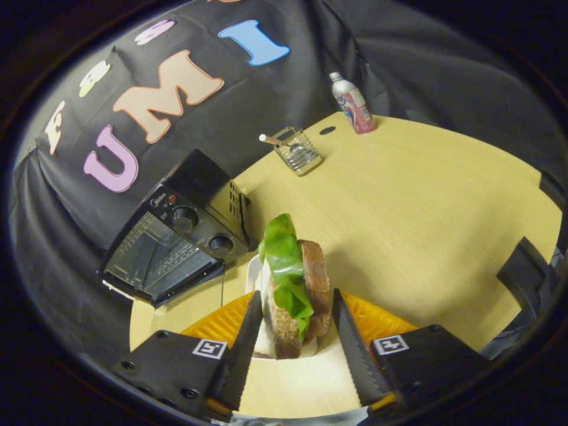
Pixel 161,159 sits 0.604 m from the camera.
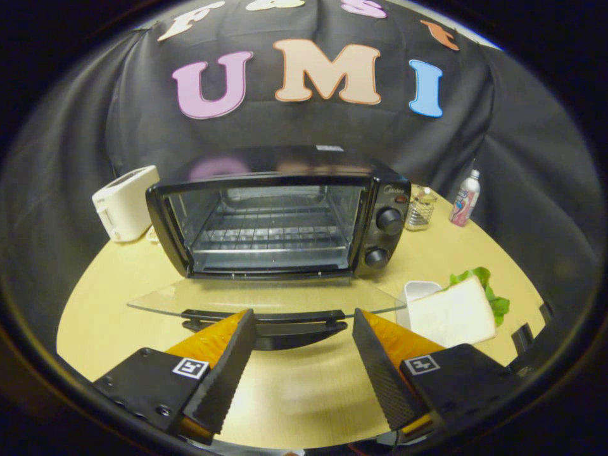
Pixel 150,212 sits 0.215 m from the camera.
